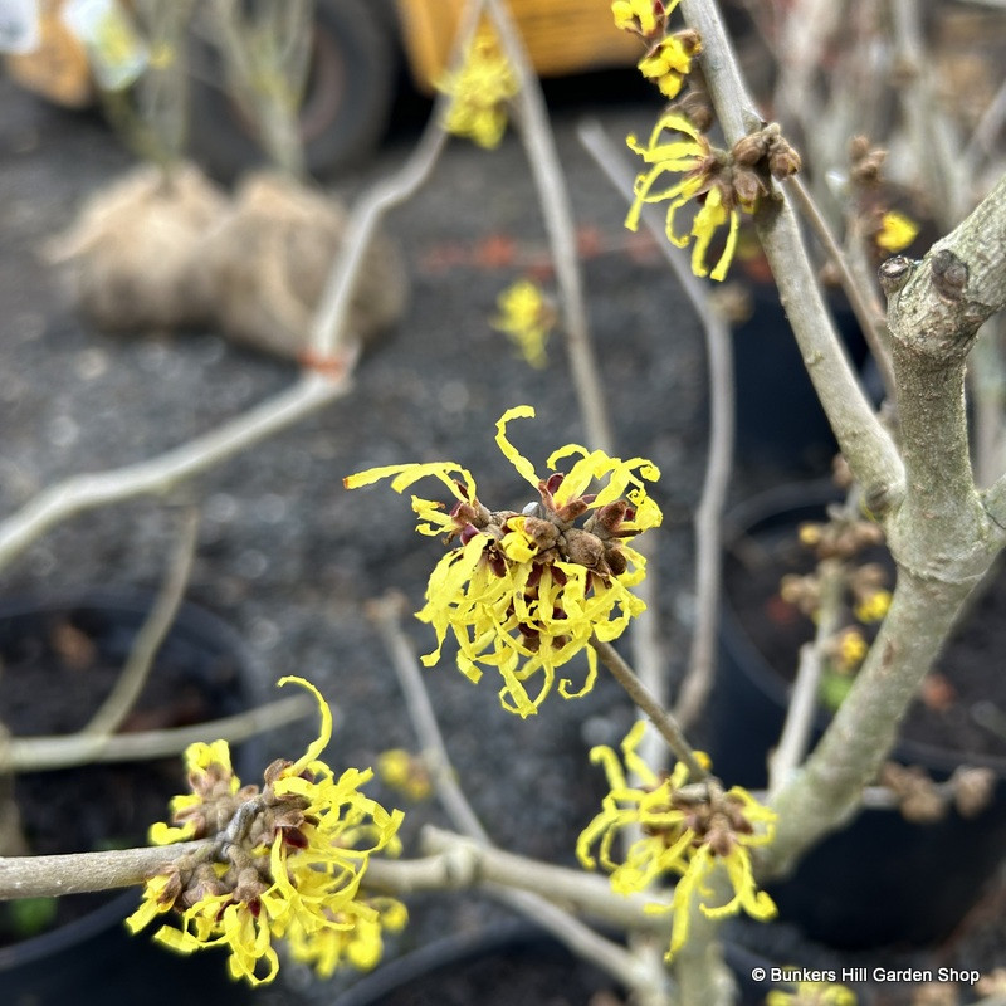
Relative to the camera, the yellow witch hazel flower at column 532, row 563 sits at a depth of 23 centimetres.
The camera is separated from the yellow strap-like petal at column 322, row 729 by 26 centimetres.
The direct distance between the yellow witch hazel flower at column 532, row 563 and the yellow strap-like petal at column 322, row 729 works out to 5 centimetres.
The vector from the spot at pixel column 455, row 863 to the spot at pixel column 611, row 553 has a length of 8 centimetres.
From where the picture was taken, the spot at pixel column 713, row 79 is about 25 centimetres away.
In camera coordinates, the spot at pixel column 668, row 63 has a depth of 24 centimetres.
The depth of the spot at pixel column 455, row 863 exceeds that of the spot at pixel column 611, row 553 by 5 centimetres.
